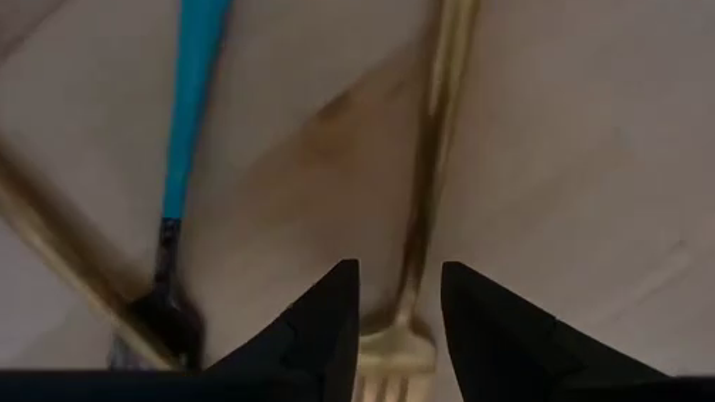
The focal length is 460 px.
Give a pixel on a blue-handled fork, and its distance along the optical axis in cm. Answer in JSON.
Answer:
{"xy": [191, 101], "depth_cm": 9.4}

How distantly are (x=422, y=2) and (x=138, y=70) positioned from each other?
0.192 feet

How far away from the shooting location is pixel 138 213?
0.10 meters

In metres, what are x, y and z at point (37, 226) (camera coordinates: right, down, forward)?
(-0.070, 0.006, 0.101)

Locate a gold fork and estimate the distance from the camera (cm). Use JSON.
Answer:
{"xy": [435, 129], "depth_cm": 10.3}

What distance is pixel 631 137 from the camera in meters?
0.11

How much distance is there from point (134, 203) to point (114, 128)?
17 millimetres

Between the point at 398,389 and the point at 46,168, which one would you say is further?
the point at 398,389

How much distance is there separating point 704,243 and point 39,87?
164mm

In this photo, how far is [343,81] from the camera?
97 millimetres

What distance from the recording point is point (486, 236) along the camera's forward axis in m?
0.12

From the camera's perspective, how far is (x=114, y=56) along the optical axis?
0.09m

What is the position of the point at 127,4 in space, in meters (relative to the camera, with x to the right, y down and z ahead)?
(-0.044, -0.037, 0.087)

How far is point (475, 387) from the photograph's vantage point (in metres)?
0.08

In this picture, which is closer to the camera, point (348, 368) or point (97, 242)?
point (348, 368)

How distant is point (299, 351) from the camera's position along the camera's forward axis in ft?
0.21

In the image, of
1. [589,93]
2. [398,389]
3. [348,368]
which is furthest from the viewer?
[398,389]

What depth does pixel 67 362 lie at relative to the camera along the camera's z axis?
116 millimetres
